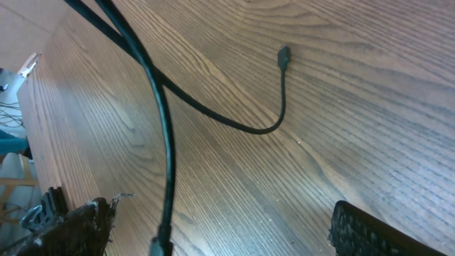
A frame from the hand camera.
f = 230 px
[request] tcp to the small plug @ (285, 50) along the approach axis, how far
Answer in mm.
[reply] About 219 millimeters
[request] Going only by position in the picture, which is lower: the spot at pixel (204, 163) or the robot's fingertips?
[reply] The robot's fingertips
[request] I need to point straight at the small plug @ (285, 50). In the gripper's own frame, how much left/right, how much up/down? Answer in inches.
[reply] Right: 2.8 inches, up: 1.6 inches
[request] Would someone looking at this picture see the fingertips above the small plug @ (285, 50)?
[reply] No
